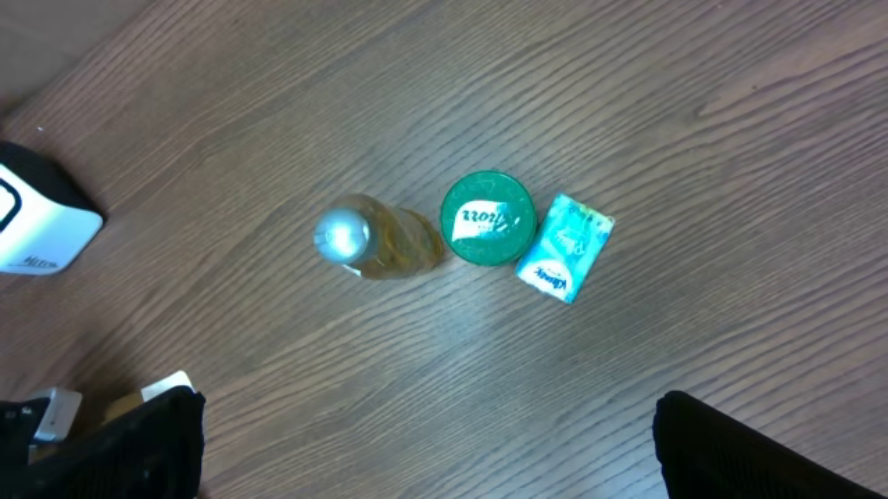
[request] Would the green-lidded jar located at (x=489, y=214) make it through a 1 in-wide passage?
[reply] No
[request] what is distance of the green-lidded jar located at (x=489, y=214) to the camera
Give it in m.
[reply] About 0.297 m
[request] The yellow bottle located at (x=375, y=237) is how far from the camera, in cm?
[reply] About 24.0 cm
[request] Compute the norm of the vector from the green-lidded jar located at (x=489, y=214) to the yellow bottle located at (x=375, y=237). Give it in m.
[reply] About 0.089 m
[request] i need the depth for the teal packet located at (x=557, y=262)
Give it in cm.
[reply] About 34.7 cm
